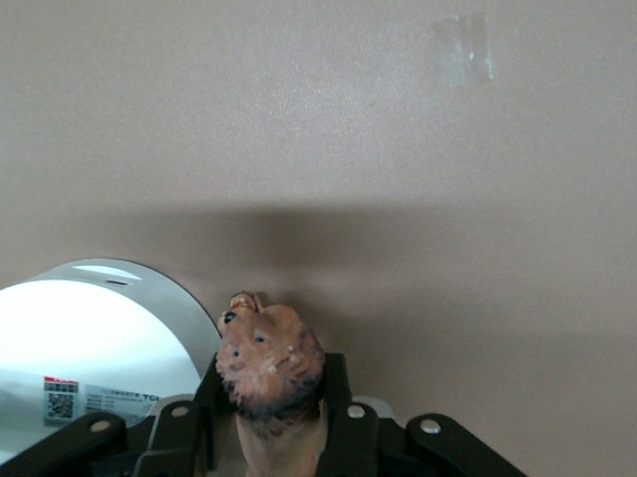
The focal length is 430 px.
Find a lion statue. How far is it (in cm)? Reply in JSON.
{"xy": [269, 364], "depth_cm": 13.0}
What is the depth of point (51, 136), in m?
0.193
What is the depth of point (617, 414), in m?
0.202
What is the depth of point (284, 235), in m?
0.196
